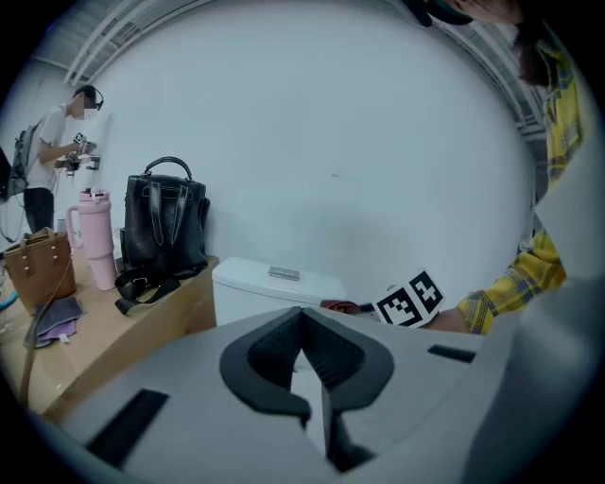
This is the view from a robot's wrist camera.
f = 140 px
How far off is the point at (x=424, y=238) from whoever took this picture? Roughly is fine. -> 518mm
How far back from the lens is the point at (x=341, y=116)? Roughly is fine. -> 422mm
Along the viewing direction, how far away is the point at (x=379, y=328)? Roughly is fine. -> 69mm
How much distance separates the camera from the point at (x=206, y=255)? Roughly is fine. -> 528mm
